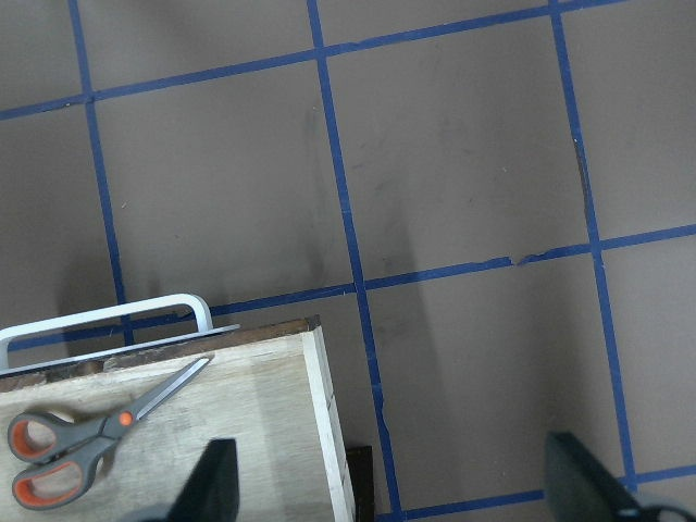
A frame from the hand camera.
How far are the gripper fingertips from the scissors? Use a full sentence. The scissors are located 30.5 centimetres from the end effector's fingertips.
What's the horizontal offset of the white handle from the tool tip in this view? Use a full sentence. Measured sideways from the fingers, the position of the white handle is 12.2 centimetres to the left.
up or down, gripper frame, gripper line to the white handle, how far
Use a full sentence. Relative to where the jaws point in the wrist view, the white handle is 0.1 centimetres up.
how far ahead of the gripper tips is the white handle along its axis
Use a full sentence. The approach depth from the fingertips to the white handle is about 21.1 centimetres.
